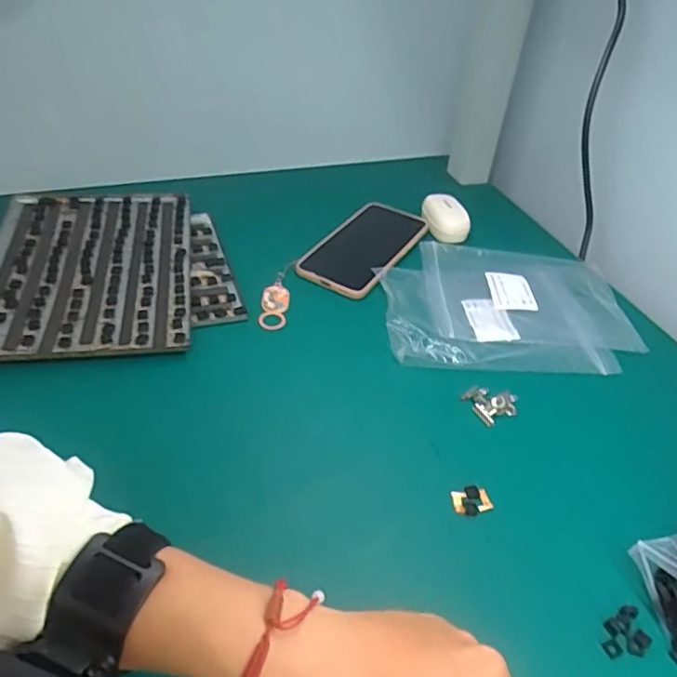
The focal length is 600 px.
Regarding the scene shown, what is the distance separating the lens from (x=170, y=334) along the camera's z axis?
0.492 metres

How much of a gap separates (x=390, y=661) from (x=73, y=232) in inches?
19.64

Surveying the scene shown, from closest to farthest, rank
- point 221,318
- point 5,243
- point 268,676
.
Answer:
point 268,676, point 221,318, point 5,243

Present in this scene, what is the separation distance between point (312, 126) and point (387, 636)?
76.1cm

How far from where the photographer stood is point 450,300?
22.39 inches

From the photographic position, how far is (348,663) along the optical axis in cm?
23.7

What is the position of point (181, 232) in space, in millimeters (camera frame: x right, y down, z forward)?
(-155, -106, 598)

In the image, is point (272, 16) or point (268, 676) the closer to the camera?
point (268, 676)

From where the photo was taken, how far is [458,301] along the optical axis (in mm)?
569

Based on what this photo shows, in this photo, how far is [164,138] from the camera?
2.186ft

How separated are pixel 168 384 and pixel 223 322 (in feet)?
0.240

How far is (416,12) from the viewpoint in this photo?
0.769 meters

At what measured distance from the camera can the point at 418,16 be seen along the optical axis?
0.777 metres

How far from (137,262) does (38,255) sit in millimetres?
92

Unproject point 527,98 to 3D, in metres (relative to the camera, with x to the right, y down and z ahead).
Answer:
(0.230, -0.292, 0.732)

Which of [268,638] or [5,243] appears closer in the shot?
[268,638]

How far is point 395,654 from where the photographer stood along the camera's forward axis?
243mm

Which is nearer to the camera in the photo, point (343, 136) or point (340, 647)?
point (340, 647)

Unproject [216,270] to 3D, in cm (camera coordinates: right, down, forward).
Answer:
(-11.6, -6.5, 57.0)

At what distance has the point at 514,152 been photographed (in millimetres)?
775

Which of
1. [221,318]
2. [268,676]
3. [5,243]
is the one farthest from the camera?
[5,243]

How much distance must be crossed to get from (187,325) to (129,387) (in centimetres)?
6.8

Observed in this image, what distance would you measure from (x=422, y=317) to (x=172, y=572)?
13.33 inches
